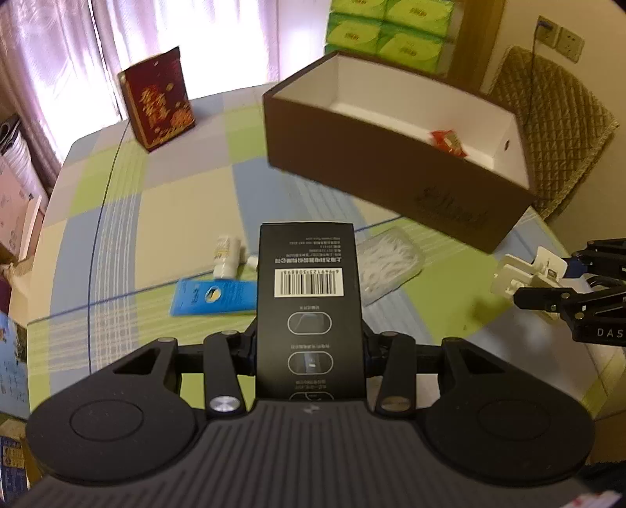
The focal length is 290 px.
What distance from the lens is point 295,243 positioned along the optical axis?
0.123 metres

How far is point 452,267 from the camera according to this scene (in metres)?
0.315

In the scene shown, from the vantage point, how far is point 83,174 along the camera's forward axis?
0.394 metres

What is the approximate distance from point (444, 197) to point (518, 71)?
0.710 metres

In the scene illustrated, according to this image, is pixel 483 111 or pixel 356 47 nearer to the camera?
pixel 483 111

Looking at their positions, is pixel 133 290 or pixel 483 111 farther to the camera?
pixel 483 111

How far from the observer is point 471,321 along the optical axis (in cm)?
27.6

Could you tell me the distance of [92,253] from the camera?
308 millimetres

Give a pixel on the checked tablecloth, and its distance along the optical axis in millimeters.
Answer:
(188, 203), 358 millimeters

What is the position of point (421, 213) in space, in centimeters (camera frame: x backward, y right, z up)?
(-33.6, 13.5, 4.6)

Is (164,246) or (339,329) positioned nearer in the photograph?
(339,329)

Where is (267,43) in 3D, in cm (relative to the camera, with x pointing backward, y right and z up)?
(-110.7, -20.4, 97.0)

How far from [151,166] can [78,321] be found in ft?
0.864

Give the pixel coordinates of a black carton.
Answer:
[309, 313]

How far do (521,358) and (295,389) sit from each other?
293 mm

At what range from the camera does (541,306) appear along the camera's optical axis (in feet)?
0.522

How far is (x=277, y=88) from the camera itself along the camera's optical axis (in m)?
0.328

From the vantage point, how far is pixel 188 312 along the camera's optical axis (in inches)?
10.76

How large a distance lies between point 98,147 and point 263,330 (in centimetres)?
57.0
